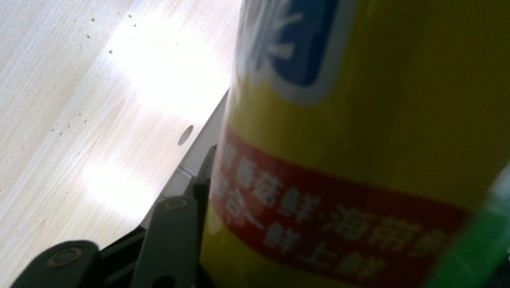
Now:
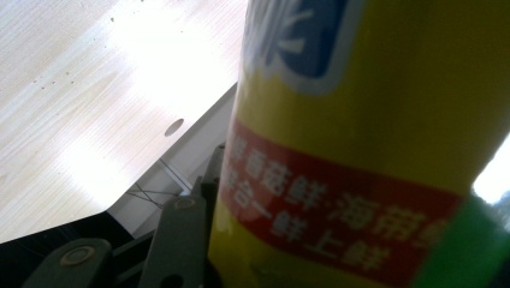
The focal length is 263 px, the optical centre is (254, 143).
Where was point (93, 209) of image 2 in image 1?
[127, 228]
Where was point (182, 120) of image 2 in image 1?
[192, 126]
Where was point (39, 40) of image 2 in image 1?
[48, 91]
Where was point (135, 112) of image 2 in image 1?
[147, 131]
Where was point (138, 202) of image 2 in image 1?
hidden
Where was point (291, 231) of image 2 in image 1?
moved
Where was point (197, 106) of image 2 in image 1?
[204, 109]
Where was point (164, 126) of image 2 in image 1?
[176, 137]
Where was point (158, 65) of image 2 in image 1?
[161, 82]
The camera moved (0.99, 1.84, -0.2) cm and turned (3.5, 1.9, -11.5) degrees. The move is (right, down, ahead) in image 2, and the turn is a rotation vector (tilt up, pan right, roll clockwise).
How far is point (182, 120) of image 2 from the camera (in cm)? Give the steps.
Same point in image 1: (192, 126)
Lens distortion: small
With the camera's turn undone = (192, 126) rotated by (-3.5, -1.9, 11.5) degrees = (186, 129)
Shift in y = 129 - 120 = 9 px, too small to triangulate
Depth by eye ≈ 53.5 cm
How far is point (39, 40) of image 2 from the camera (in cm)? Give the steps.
Same point in image 1: (48, 91)
Lens distortion: small
With the camera's turn undone = (48, 91) rotated by (-3.5, -1.9, 11.5) degrees = (50, 65)
Shift in y = 65 - 40 = 25 px
Pixels from centre = 65 - 143 = -78 px
Depth = (focal length × move down - pixels from centre × move ahead) / shift = (263 × 1.84 - (-78) × (-0.2)) / 25 = (483.92 - 15.6) / 25 = 468.32 / 25 = 18.7 cm
